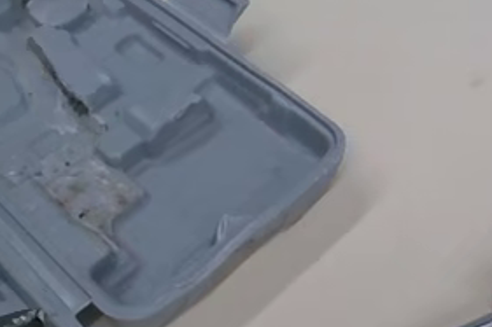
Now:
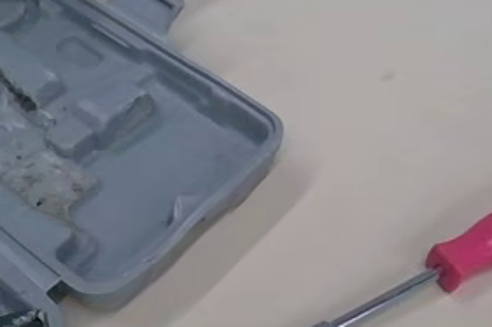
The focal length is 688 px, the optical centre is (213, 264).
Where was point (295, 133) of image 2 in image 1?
[363, 146]
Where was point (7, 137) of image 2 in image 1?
[59, 141]
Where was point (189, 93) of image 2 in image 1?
[250, 99]
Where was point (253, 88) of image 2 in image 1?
[321, 93]
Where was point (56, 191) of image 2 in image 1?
[100, 203]
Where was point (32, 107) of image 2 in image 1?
[84, 111]
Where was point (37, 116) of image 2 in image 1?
[89, 120]
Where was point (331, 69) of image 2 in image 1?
[411, 72]
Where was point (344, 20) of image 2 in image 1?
[431, 16]
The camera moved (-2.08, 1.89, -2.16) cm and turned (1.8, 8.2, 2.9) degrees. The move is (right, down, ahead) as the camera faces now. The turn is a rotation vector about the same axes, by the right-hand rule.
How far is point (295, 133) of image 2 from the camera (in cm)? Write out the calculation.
Match in image 1: (363, 146)
Lens distortion: small
Corrected for the turn = (363, 146) rotated by (-1.8, -8.2, -2.9) degrees = (256, 165)
Shift in x = 256 - 295 = -39 px
Pixels from centre = 256 - 213 = 43 px
Depth = (focal length * move right - pixels from centre * move ahead) / shift = (688 * (-2.08) - 43 * (-2.16)) / (-39) = (-1431.04 - (-92.88)) / (-39) = -1338.16 / (-39) = 34.3 cm
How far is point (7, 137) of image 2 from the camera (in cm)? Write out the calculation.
Match in image 1: (59, 141)
Lens distortion: small
Corrected for the turn = (59, 141) rotated by (-1.8, -8.2, -2.9) degrees = (-53, 169)
Shift in x = -53 - 7 = -60 px
Pixels from centre = -53 - 213 = -266 px
Depth = (focal length * move right - pixels from centre * move ahead) / shift = (688 * (-2.08) - (-266) * (-2.16)) / (-60) = (-1431.04 - 574.56) / (-60) = -2005.6 / (-60) = 33.4 cm
